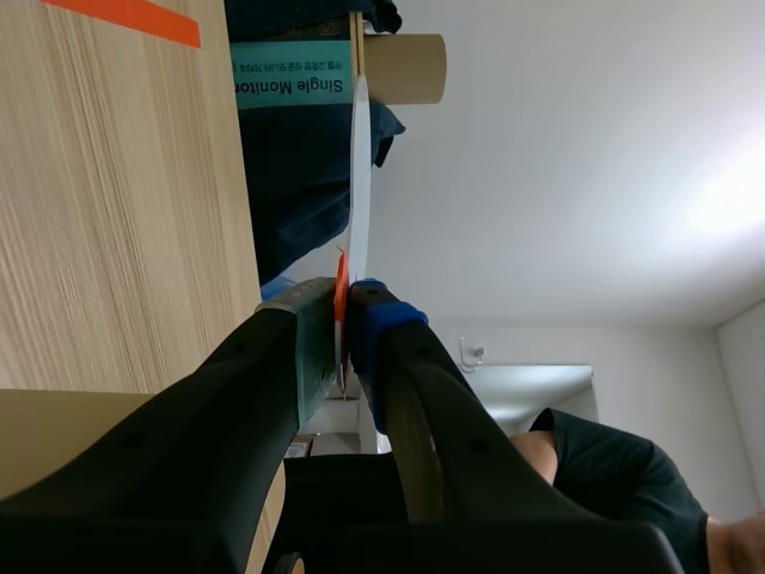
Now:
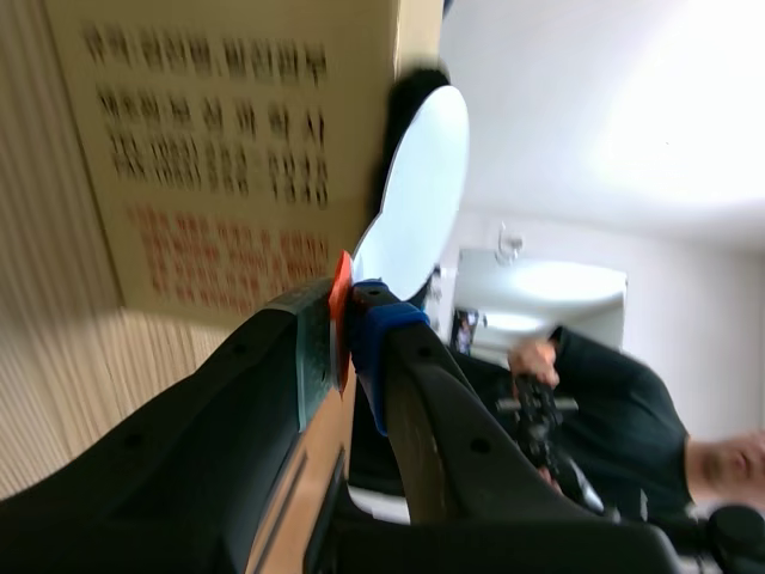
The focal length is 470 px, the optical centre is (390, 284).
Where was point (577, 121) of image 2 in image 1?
[508, 241]
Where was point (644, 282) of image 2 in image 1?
[610, 371]
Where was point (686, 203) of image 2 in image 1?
[628, 294]
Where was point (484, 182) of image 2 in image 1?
[435, 301]
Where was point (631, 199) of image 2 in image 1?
[577, 296]
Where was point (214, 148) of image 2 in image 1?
out of view
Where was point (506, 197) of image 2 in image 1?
[459, 311]
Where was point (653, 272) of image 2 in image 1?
[615, 359]
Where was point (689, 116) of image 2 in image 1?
[607, 226]
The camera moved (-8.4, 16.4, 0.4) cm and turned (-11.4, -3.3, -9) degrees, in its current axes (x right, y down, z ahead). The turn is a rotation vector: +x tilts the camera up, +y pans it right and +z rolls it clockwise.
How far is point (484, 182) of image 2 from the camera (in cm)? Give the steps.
Same point in image 1: (435, 301)
Lens distortion: small
Corrected for the turn = (435, 301) rotated by (11.4, 3.3, 9) degrees = (467, 216)
Parallax in y = 216 − 182 = 34 px
Pixels from centre = 216 − 284 = -68 px
Depth = (focal length × move down − pixels from centre × move ahead) ÷ parallax = (470 × 16.4 − (-68) × 0.4) ÷ 34 = (7708 − (-27.2)) ÷ 34 = 7735.2 ÷ 34 = 227.5 cm
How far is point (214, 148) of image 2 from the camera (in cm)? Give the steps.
Same point in image 1: out of view, so can't triangulate
Depth by eye ≈ 14.1 cm
